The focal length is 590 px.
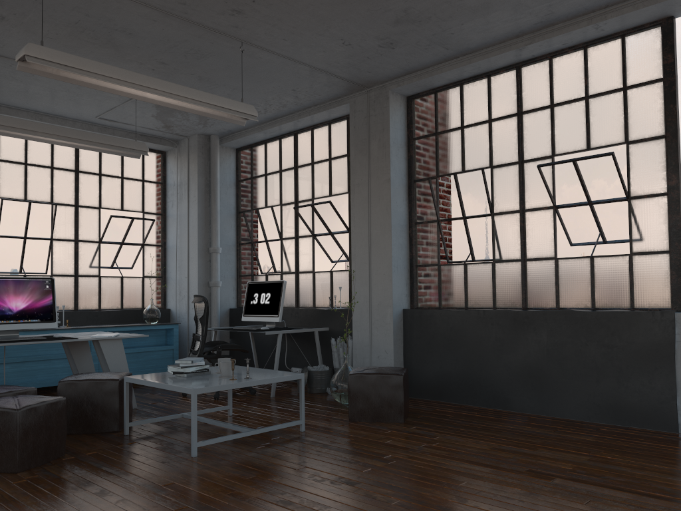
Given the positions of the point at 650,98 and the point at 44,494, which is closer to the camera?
the point at 44,494

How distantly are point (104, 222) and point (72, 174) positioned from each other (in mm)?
30428

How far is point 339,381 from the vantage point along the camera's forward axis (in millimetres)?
5580

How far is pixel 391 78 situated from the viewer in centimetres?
602

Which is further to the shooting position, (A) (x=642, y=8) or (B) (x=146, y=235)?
(B) (x=146, y=235)

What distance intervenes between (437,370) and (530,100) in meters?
2.68

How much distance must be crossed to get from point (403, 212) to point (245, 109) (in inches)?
80.5

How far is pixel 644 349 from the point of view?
4508 mm

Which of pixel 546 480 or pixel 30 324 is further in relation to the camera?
pixel 30 324

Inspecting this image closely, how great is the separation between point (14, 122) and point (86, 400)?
266 centimetres

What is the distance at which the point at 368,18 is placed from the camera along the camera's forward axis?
4.73 m

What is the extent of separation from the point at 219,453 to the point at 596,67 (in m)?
4.30

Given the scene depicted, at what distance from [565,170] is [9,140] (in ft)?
20.6

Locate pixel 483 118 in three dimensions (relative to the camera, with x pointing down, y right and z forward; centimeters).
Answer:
(-148, 138, 570)

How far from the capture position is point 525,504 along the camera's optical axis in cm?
292

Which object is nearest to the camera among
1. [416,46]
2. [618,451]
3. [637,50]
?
[618,451]

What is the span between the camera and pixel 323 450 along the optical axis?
4008 mm

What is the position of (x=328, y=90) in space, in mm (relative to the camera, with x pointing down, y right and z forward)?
(-1956, -132, 6345)

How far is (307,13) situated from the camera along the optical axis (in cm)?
463

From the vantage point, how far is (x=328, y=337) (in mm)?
6871

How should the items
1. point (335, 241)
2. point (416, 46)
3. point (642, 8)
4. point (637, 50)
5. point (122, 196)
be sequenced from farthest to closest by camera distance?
point (122, 196)
point (335, 241)
point (416, 46)
point (637, 50)
point (642, 8)

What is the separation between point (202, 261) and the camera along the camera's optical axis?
7940 mm

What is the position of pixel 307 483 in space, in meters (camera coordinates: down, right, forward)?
(1.18, -0.18, 3.29)
